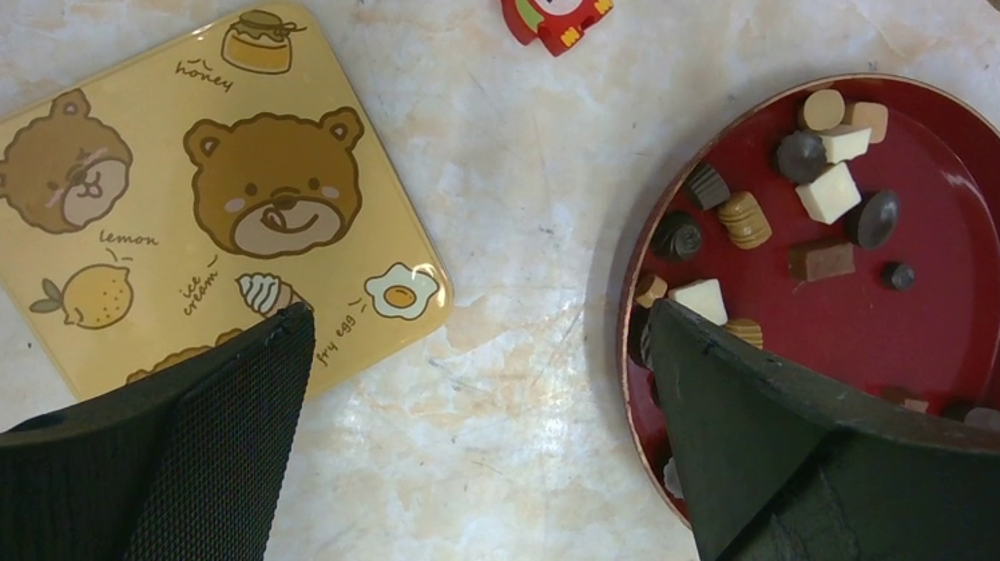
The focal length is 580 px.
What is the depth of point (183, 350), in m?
0.277
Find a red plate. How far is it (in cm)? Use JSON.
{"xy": [937, 339], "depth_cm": 38.2}
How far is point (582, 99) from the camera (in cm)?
31.9
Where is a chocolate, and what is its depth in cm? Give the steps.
Location: (870, 221)
Edges: (852, 241), (897, 199)
Size in the image = sqrt((897 - 852)**2 + (241 - 199)**2) = 62 px
True size ~ 3.7 cm
Depth = focal length * true size / size in the image = 580 * 3.7 / 62 = 34.6 cm
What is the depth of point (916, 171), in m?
0.365
